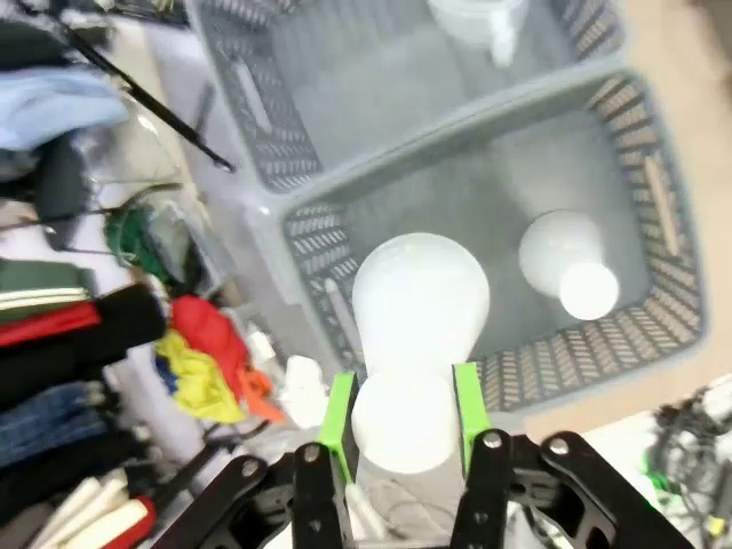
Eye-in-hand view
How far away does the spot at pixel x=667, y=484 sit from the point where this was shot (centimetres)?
48.0 centimetres
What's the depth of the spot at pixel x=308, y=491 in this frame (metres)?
0.090 metres
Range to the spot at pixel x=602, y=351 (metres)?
0.320 metres
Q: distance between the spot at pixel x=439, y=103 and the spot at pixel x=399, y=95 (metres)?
0.041 metres
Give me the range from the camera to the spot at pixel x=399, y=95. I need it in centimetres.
38.3 centimetres
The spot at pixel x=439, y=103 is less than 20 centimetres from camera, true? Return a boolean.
False
